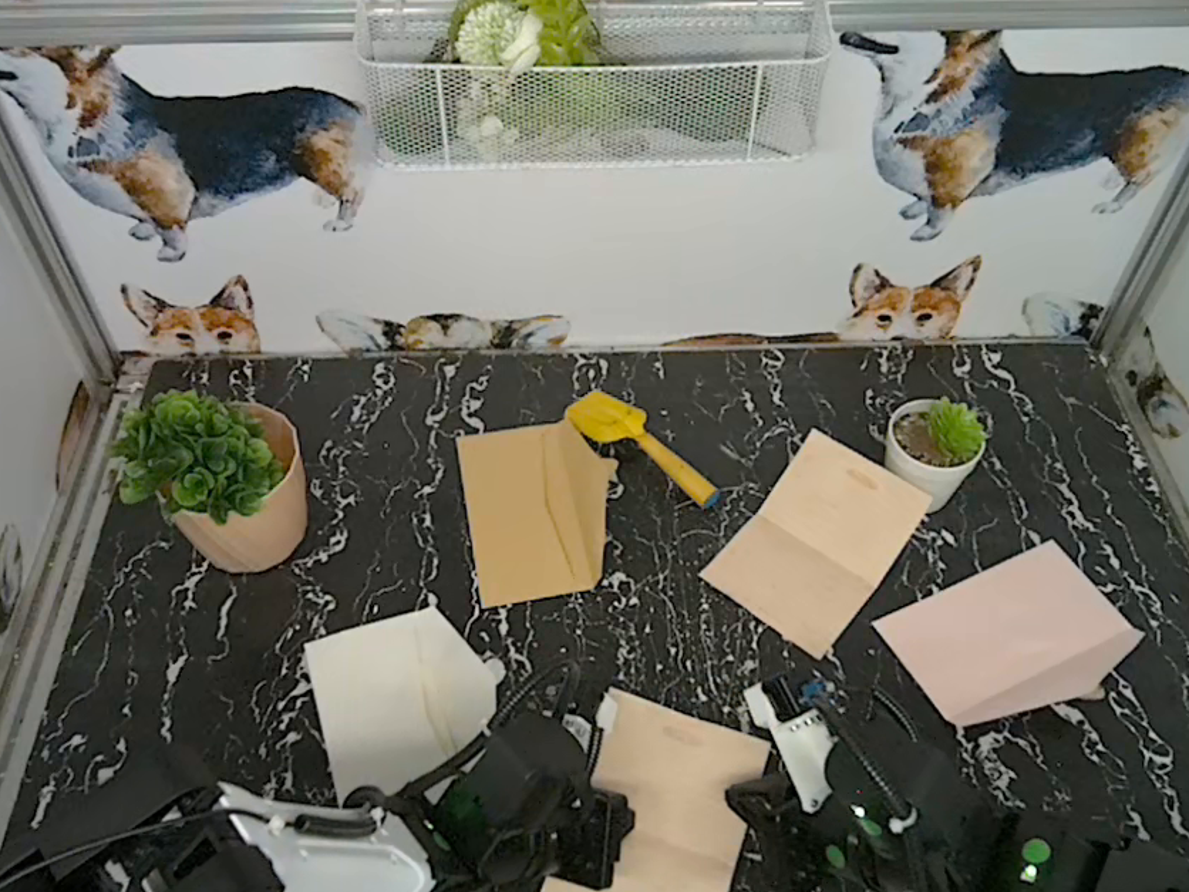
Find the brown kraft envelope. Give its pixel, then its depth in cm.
(538, 497), 110.5 cm
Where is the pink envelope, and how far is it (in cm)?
(1033, 632), 101.2 cm
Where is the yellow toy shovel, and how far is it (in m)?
(609, 420), 1.151 m
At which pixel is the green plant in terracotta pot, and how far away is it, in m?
(233, 475), 0.929 m
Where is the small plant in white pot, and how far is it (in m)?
(939, 441), 1.027 m
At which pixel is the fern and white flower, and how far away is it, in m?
(518, 23), 0.836 m
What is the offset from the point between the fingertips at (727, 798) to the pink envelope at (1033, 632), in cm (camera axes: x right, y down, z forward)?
32.0, -9.4, 19.5
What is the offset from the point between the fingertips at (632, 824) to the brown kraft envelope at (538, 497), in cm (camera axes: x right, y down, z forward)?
-8.4, -26.1, 22.2
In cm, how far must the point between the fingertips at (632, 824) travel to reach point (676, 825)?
3.8
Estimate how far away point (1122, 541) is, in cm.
107.4
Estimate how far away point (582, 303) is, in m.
1.243
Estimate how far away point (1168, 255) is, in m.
1.152
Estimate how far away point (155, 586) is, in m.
1.045
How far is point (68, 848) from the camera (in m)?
0.472
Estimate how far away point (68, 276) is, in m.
1.152
